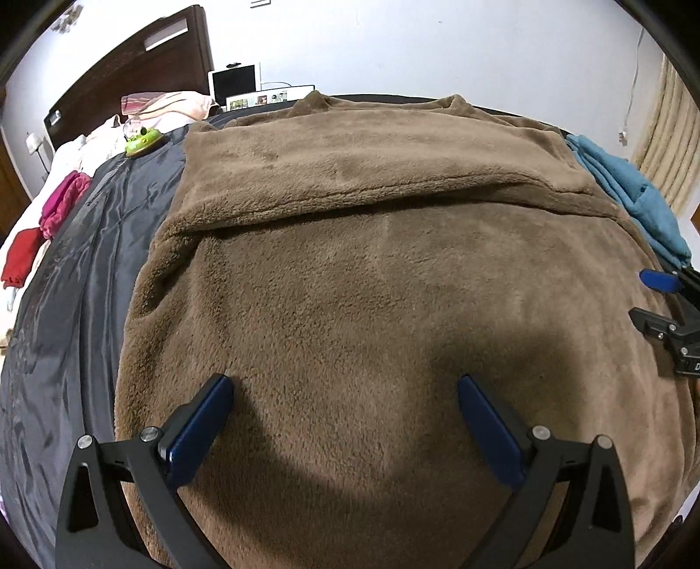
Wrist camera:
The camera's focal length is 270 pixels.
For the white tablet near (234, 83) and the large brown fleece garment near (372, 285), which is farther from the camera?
white tablet
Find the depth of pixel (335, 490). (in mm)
82
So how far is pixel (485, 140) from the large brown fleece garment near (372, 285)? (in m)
0.201
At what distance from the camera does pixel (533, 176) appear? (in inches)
6.5
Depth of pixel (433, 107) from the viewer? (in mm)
316
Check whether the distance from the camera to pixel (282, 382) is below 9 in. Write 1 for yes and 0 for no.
1
